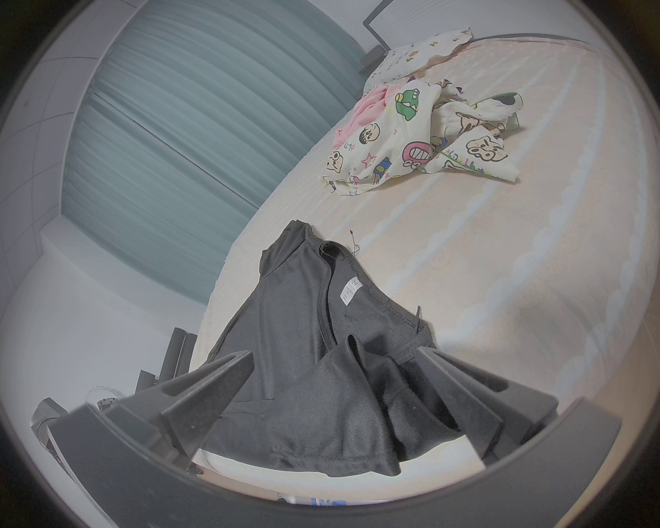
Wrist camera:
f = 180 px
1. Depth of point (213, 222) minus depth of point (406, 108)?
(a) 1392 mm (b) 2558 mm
(a)
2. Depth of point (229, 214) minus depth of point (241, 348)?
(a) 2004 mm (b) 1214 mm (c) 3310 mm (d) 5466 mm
(b)
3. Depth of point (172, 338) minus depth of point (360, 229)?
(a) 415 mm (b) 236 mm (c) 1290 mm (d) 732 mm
(c)
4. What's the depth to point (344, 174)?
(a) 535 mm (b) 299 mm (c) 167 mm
(b)
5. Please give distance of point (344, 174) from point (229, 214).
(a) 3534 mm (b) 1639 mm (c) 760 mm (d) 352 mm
(b)
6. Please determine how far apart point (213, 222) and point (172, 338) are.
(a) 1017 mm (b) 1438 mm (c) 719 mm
(b)
